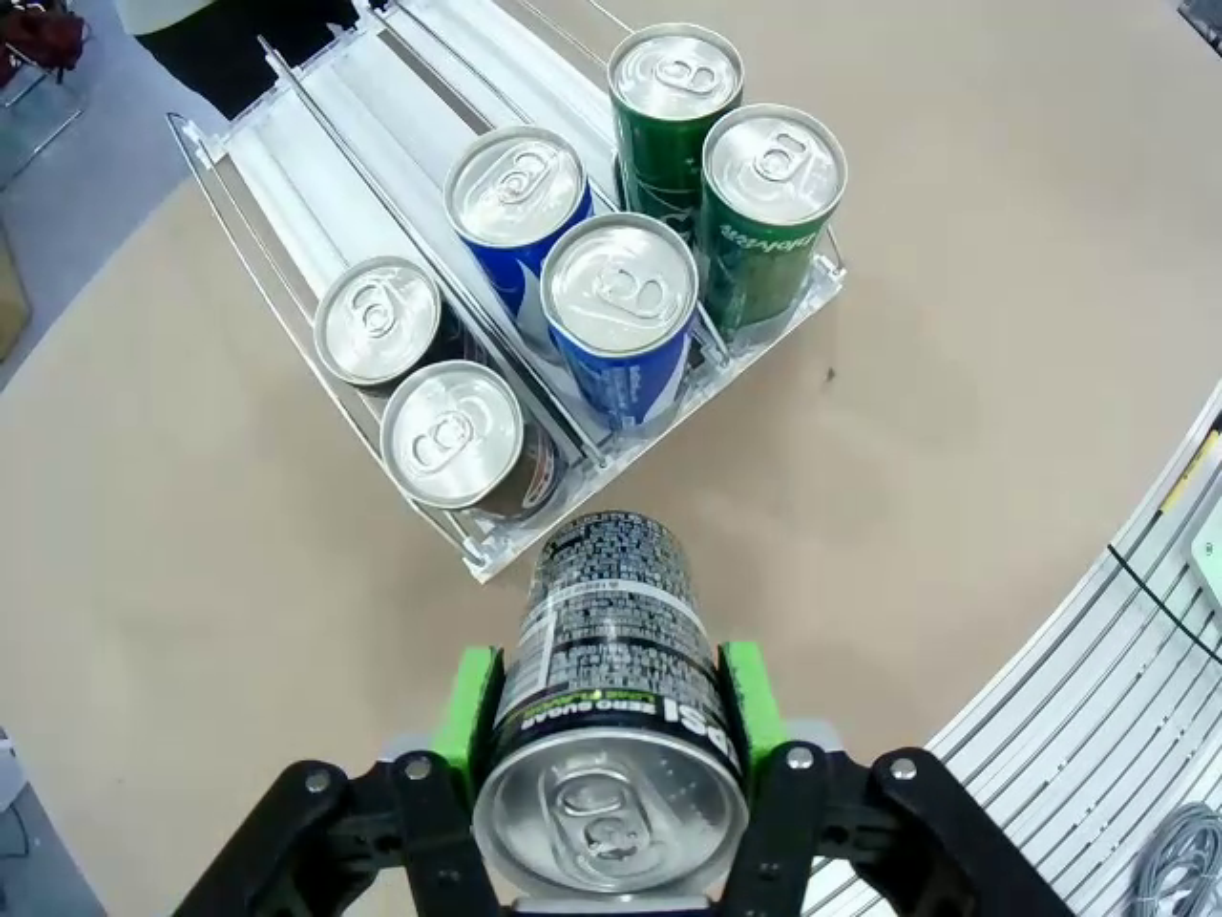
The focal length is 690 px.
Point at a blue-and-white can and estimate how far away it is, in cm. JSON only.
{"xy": [621, 285], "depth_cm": 21.9}
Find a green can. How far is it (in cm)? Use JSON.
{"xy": [774, 163], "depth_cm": 22.3}
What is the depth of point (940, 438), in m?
0.344
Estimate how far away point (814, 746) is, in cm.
10.5
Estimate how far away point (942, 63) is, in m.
0.378
